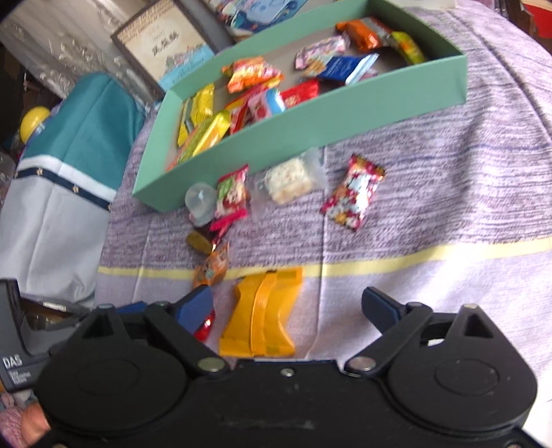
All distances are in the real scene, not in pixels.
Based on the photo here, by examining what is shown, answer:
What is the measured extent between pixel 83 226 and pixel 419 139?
1.789 feet

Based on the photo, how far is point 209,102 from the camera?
0.360 m

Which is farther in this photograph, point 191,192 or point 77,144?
point 77,144

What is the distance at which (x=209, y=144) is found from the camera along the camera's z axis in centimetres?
27.0

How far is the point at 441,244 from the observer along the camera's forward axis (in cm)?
15.1

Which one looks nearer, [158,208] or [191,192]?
[191,192]

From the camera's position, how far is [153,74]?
1.461ft

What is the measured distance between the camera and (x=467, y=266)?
140 mm

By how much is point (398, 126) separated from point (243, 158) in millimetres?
152

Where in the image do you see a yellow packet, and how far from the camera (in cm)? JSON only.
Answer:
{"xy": [262, 310], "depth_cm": 17.1}

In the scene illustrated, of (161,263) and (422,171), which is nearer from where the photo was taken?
(422,171)

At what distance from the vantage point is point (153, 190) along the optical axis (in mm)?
265

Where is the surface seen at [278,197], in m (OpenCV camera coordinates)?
(-0.007, -0.025, 0.220)

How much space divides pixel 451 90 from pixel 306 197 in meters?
0.174

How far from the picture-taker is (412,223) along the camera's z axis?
175 mm

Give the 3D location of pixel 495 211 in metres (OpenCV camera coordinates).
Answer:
(0.155, -0.012, 0.144)

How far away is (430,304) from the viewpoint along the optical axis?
14.2 centimetres

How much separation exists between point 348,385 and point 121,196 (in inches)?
18.50
